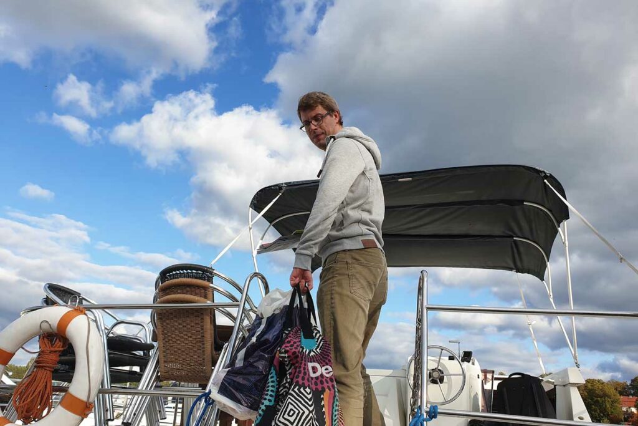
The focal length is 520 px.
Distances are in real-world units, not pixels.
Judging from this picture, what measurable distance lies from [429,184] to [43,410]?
3.85m

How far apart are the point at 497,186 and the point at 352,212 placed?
3523 millimetres

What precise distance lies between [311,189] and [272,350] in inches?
141

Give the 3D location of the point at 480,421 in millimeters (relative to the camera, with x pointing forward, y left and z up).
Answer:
(4105, -1289, -1664)

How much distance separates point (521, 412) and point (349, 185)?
9.48ft

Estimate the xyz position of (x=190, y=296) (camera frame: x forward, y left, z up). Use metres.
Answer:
(2.81, 0.70, -0.46)

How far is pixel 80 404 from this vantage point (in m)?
2.51

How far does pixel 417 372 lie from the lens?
89.4 inches

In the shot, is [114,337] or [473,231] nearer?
[114,337]

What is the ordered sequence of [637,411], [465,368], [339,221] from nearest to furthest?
[339,221] < [465,368] < [637,411]

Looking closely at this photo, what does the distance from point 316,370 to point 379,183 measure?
87 cm

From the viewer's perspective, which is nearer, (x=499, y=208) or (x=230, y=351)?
(x=230, y=351)

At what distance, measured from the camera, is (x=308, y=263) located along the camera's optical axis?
2.01 metres

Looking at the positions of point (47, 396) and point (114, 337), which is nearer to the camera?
point (47, 396)

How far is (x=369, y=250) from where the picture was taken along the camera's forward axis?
6.78 feet

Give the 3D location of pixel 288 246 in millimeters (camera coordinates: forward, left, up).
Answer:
(2750, 165, -176)

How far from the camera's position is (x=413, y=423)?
6.45ft

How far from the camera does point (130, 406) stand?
9.47ft

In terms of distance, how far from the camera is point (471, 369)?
177 inches

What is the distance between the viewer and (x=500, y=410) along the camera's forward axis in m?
4.11

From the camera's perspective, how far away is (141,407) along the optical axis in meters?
2.89

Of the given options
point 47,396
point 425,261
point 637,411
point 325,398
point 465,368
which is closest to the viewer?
point 325,398

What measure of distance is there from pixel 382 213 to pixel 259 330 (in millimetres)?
714
